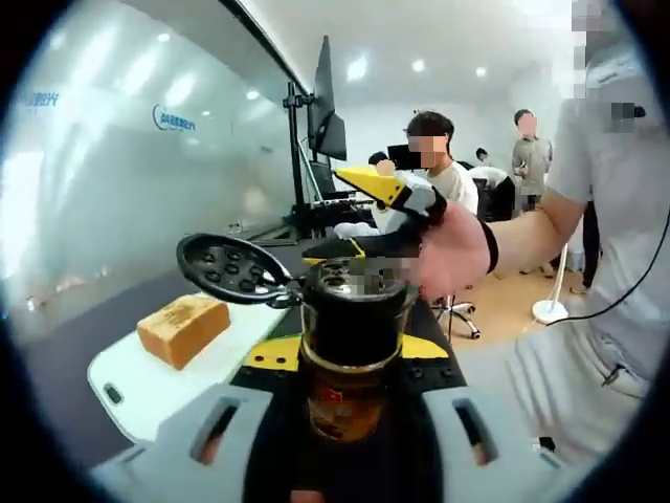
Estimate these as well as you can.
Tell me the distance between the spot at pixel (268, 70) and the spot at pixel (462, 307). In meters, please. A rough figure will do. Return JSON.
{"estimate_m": 2.44}

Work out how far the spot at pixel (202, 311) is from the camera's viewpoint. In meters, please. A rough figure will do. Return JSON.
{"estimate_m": 0.20}

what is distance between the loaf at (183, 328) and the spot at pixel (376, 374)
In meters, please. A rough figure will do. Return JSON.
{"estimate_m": 0.19}

